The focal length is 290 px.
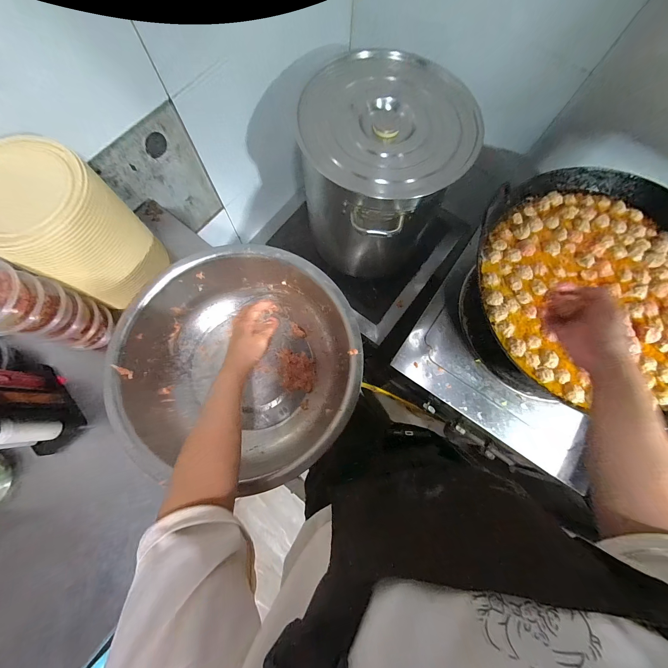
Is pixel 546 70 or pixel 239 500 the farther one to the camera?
pixel 239 500

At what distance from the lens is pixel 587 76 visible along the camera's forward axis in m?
0.60

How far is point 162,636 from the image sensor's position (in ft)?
0.61

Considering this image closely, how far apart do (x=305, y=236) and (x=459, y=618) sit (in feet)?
3.45

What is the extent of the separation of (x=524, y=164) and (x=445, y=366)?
1.986ft

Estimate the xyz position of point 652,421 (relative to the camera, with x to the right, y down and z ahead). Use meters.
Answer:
(0.340, 0.093, 0.309)

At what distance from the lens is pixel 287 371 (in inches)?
20.79

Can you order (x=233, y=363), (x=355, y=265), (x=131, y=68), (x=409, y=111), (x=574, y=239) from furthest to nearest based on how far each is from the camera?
(x=355, y=265)
(x=409, y=111)
(x=574, y=239)
(x=131, y=68)
(x=233, y=363)

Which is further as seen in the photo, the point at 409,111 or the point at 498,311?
the point at 409,111

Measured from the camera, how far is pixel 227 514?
11.38 inches

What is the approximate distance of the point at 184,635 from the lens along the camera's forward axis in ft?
0.60

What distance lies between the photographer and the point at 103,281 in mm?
481

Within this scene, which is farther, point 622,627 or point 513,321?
point 513,321

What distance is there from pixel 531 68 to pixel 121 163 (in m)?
0.92

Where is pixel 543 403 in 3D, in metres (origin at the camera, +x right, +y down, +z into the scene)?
(0.453, 0.149, 0.627)

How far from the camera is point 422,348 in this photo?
66.0 cm

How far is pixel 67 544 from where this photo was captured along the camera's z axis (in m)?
0.48

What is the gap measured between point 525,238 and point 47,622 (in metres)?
1.04

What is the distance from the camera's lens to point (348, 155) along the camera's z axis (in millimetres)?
641

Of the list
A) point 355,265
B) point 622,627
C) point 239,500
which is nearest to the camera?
point 622,627

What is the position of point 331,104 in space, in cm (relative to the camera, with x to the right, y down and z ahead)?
(-0.6, -48.1, 61.0)

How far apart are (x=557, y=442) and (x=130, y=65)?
1.06 metres

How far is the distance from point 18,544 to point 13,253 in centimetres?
46.1
